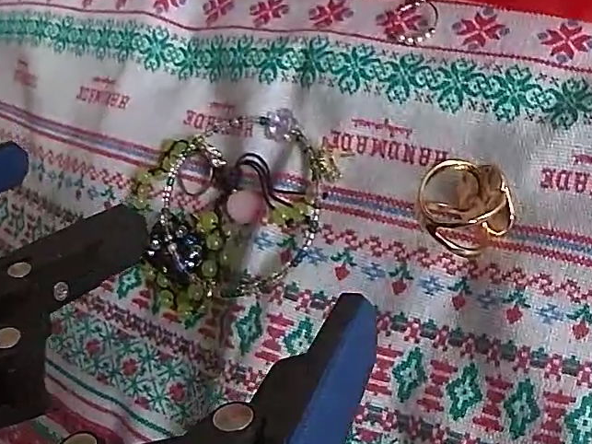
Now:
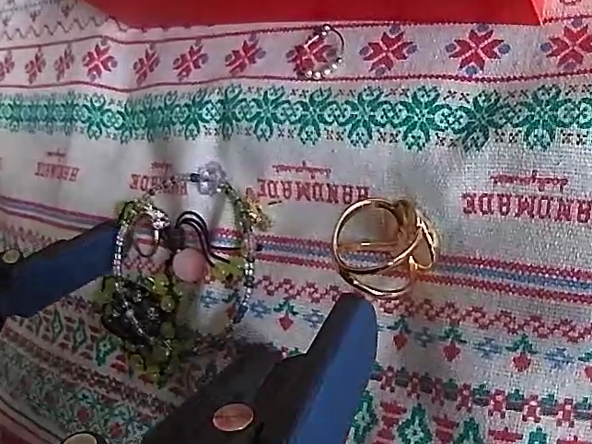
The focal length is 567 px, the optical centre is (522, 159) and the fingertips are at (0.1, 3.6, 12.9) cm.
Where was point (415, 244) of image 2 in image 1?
[496, 208]
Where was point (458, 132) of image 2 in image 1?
[546, 110]
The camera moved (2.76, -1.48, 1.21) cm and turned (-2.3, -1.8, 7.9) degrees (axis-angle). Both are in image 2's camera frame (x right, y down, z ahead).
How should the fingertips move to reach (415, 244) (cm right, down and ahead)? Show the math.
Same point in image 1: (496, 208)
Lens distortion: small
Corrected for the turn = (496, 208) rotated by (2.3, 1.8, -7.9) degrees = (519, 187)
Shift in x = 519 - 415 = 104 px
Pixels from centre = 519 - 522 = -3 px
Depth = (focal length * move right - pixels from centre * move ahead) / shift = (567 * 2.76 - (-3) * 1.21) / 104 = (1564.92 - (-3.63)) / 104 = 1568.55 / 104 = 15.1 cm
Right of the camera = (x - centre x) * depth / focal length = (415 - 522) * 15.1 / 567 = -2.8 cm
Down from the camera = (y - centre y) * depth / focal length = (244 - 159) * 15.1 / 567 = 2.3 cm
Offset = (right, down, depth) - fingertips = (-2.8, 2.3, 15.1) - (0.1, 3.6, 12.9) = (-2.9, -1.3, 2.2) cm
Would the fingertips close on that exact spot? no
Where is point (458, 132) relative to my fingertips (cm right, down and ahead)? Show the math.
Same point in image 1: (546, 110)
Lens distortion: small
Corrected for the turn = (546, 110) rotated by (2.3, 1.8, -7.9) degrees = (555, 83)
Shift in x = 555 - 458 = 97 px
Pixels from centre = 555 - 522 = 33 px
Depth = (focal length * move right - pixels from centre * move ahead) / shift = (567 * 2.76 - 33 * 1.21) / 97 = (1564.92 - 39.93) / 97 = 1524.99 / 97 = 15.7 cm
Right of the camera = (x - centre x) * depth / focal length = (458 - 522) * 15.7 / 567 = -1.8 cm
Down from the camera = (y - centre y) * depth / focal length = (132 - 159) * 15.7 / 567 = -0.7 cm
Offset = (right, down, depth) - fingertips = (-1.8, -0.7, 15.7) - (0.1, 3.6, 12.9) = (-1.9, -4.3, 2.8) cm
Would the fingertips close on that exact spot? no
